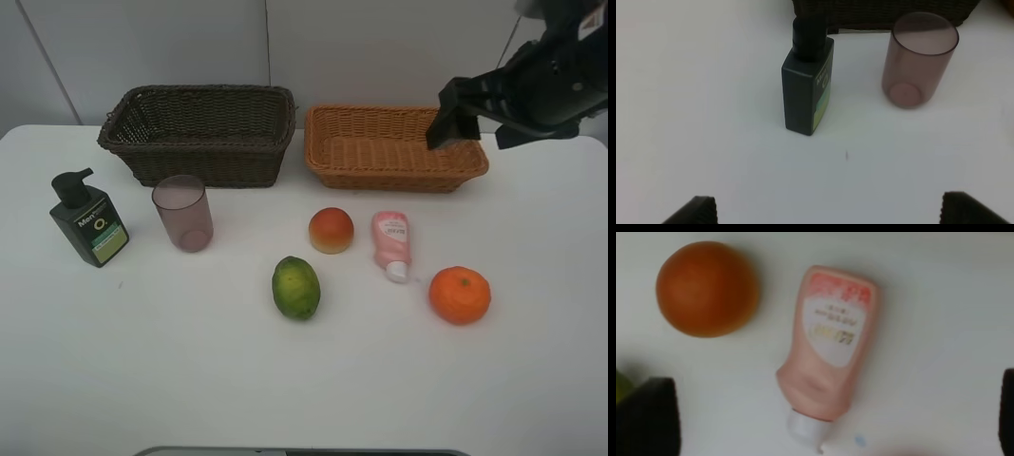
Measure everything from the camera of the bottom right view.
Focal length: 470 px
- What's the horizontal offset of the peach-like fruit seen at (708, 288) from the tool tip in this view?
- 79 millimeters to the left.
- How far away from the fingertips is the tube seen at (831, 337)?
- 190 millimeters.
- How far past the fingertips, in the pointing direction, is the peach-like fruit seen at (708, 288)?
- 185 millimeters.
